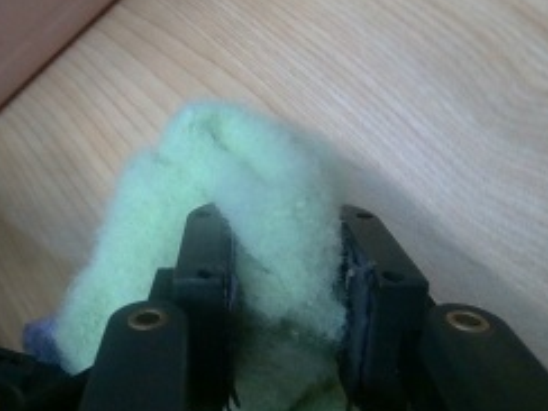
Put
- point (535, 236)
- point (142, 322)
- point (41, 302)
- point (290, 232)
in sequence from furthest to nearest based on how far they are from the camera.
point (41, 302) → point (535, 236) → point (290, 232) → point (142, 322)

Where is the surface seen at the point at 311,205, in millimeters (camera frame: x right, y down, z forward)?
(7, 0, 94)

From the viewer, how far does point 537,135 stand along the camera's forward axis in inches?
5.29

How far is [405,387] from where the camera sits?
0.252ft

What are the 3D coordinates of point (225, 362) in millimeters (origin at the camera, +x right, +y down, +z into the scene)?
(-8, 25, 75)

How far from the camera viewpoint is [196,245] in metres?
0.083

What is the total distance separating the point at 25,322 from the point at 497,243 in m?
0.145

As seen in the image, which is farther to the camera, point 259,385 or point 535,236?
point 535,236

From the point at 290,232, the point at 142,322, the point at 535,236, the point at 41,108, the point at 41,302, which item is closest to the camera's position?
the point at 142,322

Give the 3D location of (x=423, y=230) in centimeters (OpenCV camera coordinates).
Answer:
(3.9, 0.7, 13.2)

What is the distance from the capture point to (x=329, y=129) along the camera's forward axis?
0.502 feet

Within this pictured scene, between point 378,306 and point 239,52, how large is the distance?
0.126m

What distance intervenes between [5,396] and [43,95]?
0.566 ft

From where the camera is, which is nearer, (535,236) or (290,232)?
(290,232)

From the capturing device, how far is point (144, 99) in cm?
18.1

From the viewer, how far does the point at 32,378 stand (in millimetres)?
88

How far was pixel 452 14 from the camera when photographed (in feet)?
0.516

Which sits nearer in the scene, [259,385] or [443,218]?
[259,385]

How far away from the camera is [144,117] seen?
177 millimetres

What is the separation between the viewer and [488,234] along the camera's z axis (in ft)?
0.418

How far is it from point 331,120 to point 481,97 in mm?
42

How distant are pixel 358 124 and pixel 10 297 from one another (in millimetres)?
131

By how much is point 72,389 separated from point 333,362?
0.047 metres
